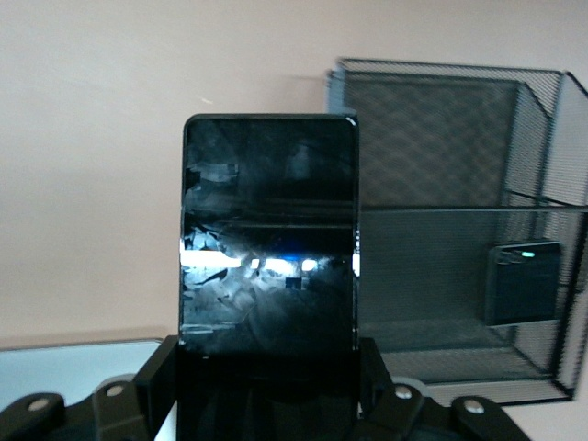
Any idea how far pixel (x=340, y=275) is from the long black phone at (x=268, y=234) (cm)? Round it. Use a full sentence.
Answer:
The 3D distance between pixel (x=340, y=275) and the long black phone at (x=268, y=234) comes to 3 cm.
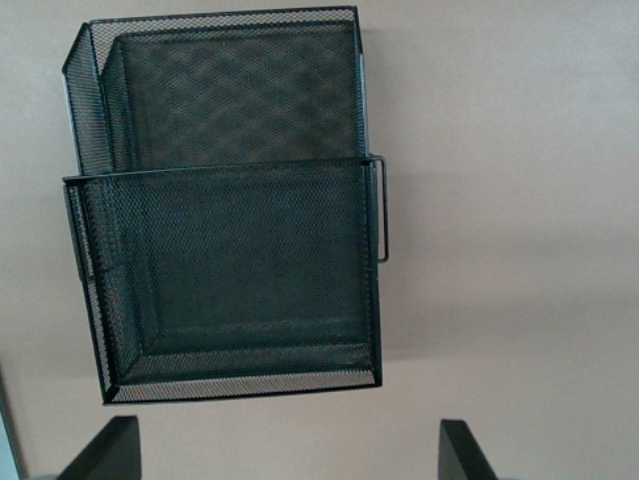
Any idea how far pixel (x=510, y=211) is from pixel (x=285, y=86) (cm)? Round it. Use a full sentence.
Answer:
The 3D distance between pixel (x=510, y=211) and pixel (x=285, y=86) comes to 28 cm.
